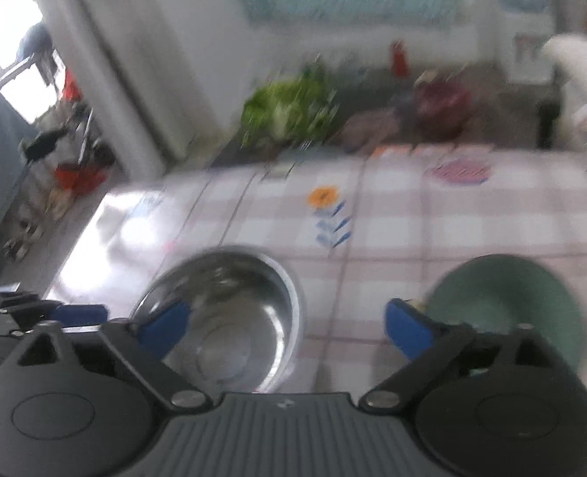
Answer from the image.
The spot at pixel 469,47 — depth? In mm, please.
Looks like 1413 millimeters.
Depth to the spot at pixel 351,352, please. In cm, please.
24 centimeters from the camera.
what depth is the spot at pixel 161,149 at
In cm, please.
Close to 163 centimeters.
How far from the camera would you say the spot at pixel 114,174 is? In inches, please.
The depth is 74 inches.
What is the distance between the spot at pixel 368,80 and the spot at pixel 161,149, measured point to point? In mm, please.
The distance is about 1182 millimeters.
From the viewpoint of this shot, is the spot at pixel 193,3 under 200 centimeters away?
Yes.
